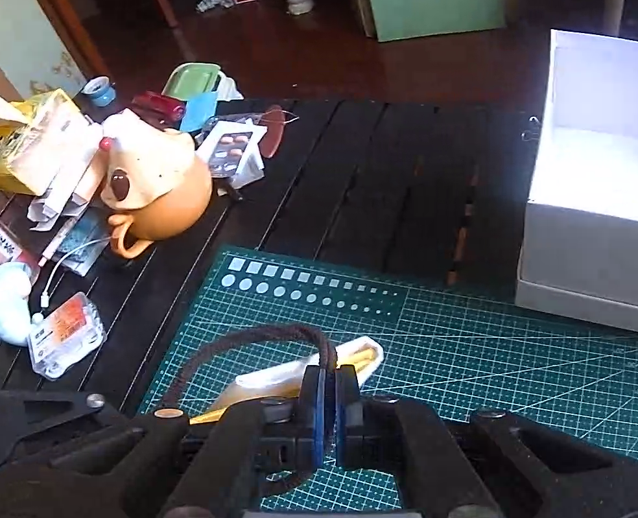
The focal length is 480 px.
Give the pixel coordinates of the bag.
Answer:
(269,377)

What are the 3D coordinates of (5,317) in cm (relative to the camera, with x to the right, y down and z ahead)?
(-32.6, 6.0, 42.0)

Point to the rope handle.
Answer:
(230, 341)

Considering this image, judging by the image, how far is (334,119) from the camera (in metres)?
0.53

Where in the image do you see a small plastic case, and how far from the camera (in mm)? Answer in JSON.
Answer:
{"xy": [68, 332], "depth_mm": 406}

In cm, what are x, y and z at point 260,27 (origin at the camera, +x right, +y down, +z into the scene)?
(-24.7, -95.3, 181.3)

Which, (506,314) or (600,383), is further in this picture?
(506,314)

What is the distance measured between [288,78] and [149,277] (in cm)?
122.4

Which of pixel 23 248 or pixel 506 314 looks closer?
pixel 506 314

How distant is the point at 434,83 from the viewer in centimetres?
131.2

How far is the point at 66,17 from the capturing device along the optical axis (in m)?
1.58

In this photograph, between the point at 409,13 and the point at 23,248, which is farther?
the point at 409,13

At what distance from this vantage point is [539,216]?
24.6 centimetres

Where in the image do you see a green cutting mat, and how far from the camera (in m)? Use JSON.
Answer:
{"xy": [528, 364], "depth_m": 0.308}

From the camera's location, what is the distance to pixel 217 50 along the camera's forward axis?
179.3 cm

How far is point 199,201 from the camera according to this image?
0.46m

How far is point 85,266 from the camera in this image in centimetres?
48.6

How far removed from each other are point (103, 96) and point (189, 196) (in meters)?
1.60

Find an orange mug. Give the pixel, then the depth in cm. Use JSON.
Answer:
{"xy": [165, 202], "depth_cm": 43.6}

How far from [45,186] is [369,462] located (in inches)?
17.53

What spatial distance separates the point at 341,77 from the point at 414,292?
4.008 feet

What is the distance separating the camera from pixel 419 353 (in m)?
0.34
